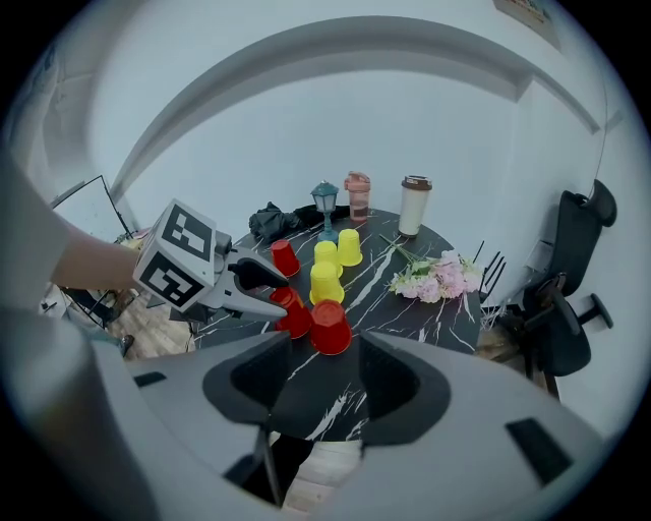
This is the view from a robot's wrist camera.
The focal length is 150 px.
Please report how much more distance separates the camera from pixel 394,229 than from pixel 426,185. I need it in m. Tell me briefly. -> Looks like 0.169 metres.
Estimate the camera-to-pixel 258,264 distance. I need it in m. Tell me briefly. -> Around 0.228 metres.
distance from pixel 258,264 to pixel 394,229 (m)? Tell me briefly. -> The distance is about 0.477 metres.
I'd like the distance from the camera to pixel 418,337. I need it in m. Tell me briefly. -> I'd estimate 0.230 metres.
